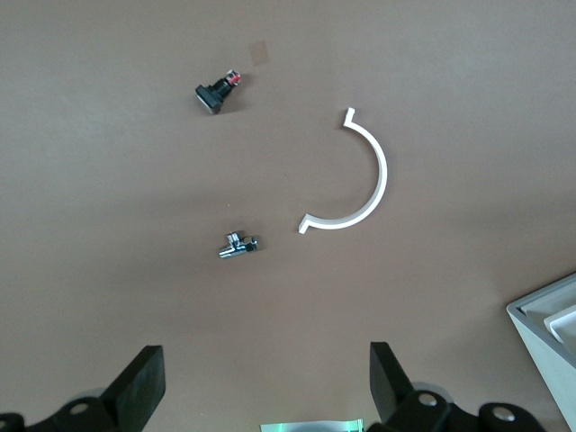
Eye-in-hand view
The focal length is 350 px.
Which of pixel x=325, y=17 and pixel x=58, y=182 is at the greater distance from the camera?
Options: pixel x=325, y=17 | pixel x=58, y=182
pixel x=58, y=182

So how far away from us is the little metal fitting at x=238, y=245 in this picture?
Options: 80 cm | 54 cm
54 cm

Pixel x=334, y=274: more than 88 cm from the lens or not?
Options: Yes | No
No

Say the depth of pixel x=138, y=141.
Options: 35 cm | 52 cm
52 cm

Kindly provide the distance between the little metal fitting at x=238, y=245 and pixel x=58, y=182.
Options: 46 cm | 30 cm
30 cm

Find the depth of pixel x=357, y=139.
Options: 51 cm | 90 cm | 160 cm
51 cm

